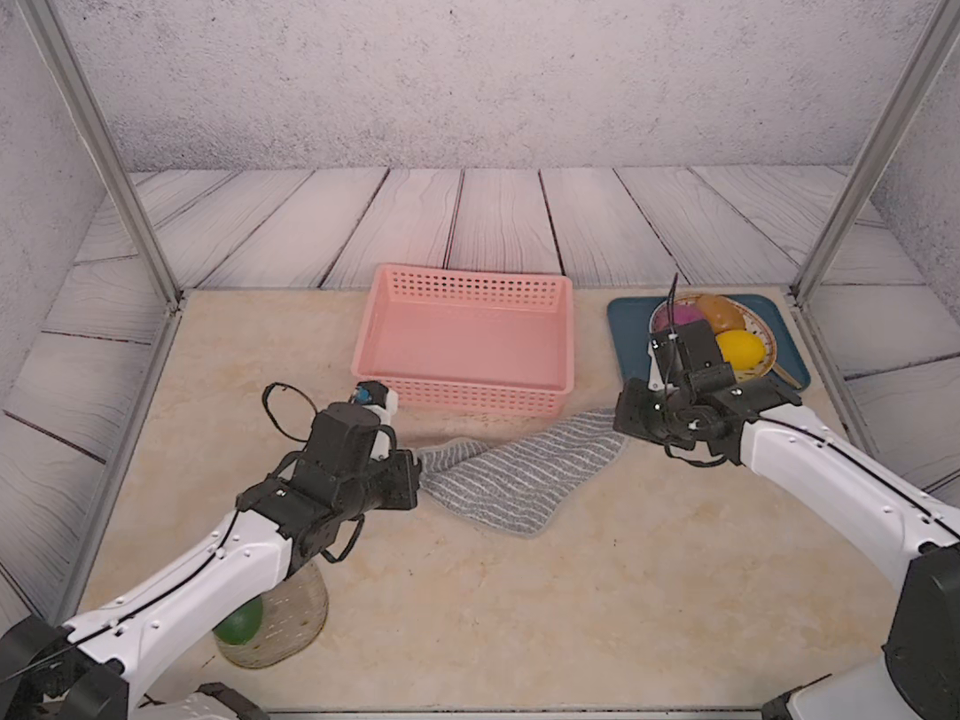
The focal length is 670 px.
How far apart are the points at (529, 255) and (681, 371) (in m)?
0.558
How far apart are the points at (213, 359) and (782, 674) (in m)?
0.951
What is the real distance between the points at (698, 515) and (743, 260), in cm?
52.0
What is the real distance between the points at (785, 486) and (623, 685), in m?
0.384
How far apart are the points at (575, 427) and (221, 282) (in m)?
0.744
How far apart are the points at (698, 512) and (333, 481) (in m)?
0.567
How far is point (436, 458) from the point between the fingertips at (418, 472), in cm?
3.0
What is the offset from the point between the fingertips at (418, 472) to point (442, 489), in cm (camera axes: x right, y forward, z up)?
3.1, -1.7, -1.8
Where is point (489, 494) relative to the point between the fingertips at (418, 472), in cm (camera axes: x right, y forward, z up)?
9.0, -0.9, -2.6
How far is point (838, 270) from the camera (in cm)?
118.3
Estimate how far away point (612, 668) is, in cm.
82.0
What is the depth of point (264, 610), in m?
0.862
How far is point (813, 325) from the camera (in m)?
1.245
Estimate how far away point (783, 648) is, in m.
0.833
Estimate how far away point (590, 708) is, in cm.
80.7
